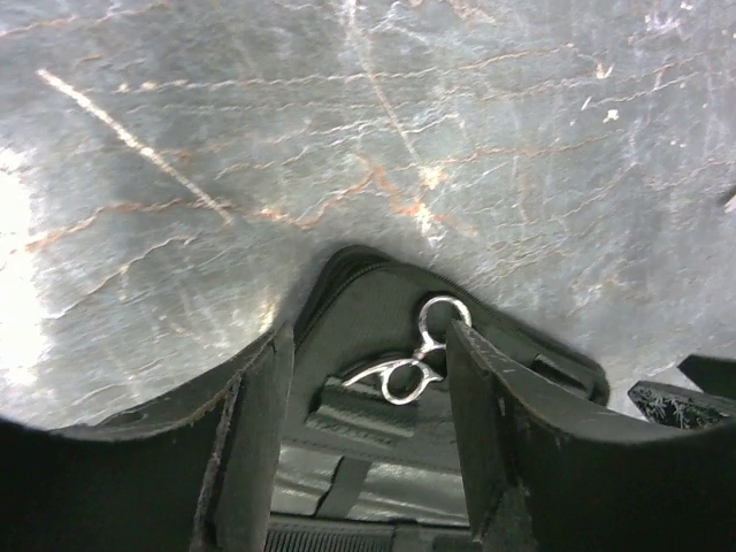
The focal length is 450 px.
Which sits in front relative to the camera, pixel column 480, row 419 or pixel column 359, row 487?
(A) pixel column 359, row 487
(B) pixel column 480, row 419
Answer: B
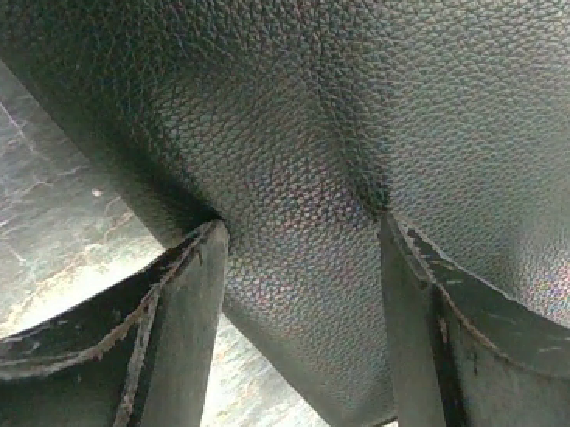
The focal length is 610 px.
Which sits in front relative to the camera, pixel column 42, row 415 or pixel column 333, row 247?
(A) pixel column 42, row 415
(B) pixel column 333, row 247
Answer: A
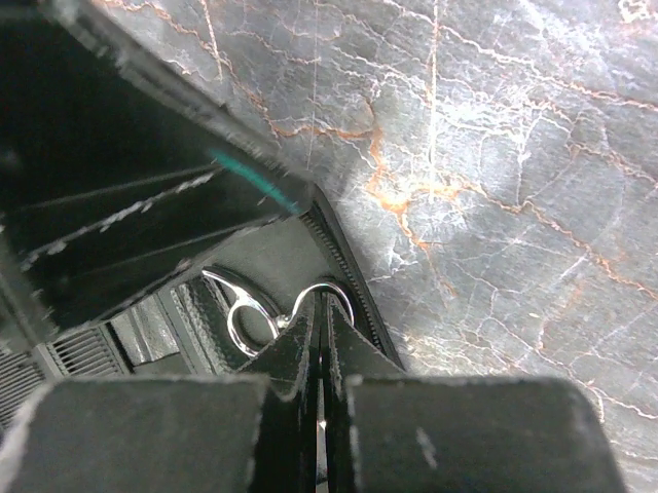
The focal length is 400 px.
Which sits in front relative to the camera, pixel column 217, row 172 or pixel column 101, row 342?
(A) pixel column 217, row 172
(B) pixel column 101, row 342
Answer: A
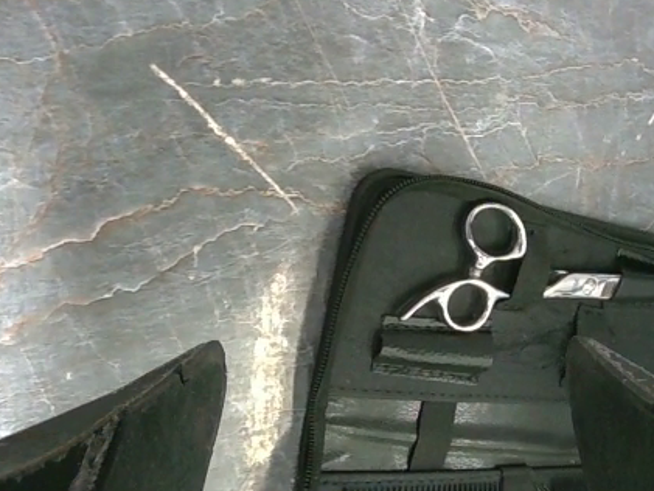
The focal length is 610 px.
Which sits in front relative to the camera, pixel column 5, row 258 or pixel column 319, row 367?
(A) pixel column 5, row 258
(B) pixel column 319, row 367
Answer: A
